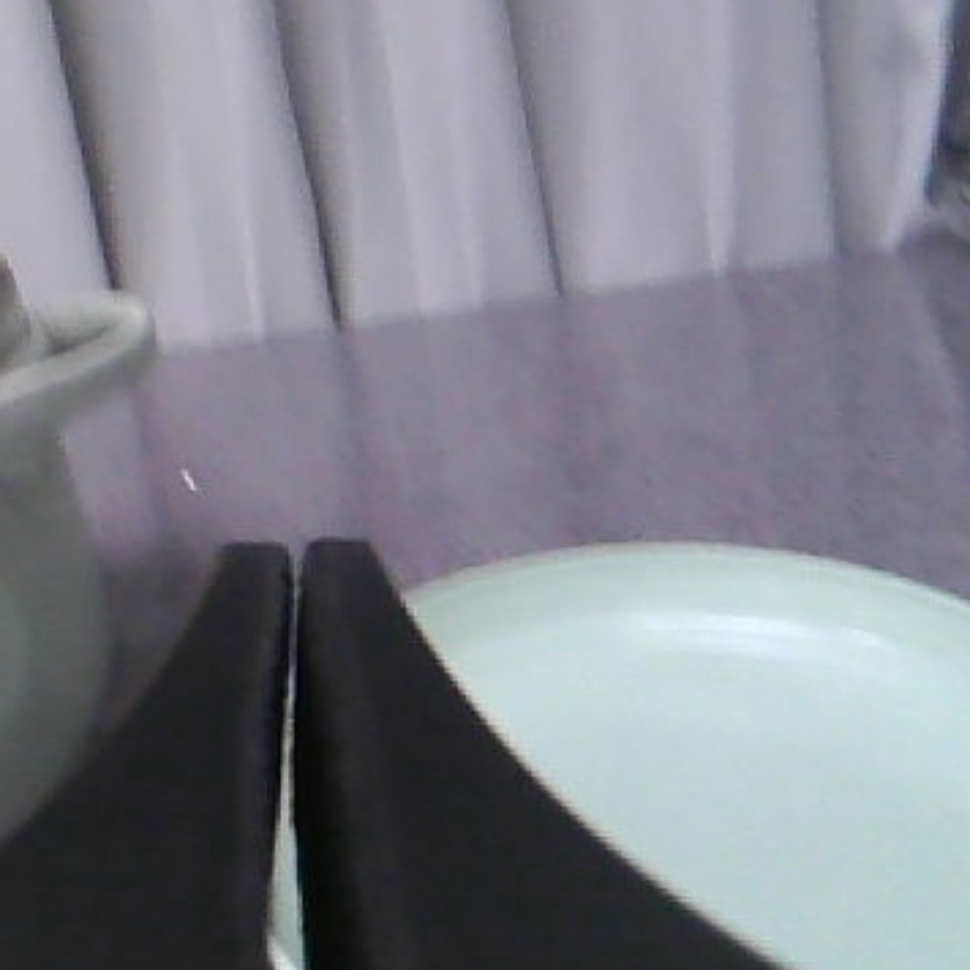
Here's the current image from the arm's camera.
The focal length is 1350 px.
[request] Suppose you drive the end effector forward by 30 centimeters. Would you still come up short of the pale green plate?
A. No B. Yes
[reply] A
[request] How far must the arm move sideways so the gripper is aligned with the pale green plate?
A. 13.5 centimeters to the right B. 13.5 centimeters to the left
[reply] A
